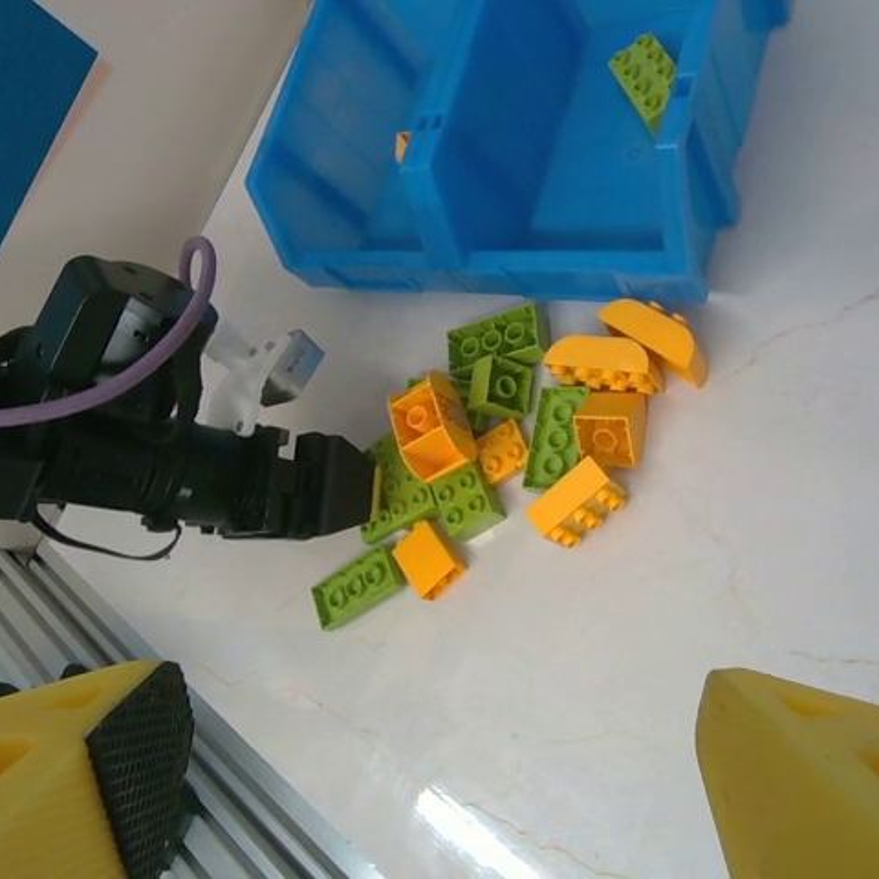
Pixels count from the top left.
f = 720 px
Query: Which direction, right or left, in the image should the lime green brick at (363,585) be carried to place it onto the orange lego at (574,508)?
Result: right
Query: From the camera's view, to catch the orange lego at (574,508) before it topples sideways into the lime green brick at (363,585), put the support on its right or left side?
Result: left
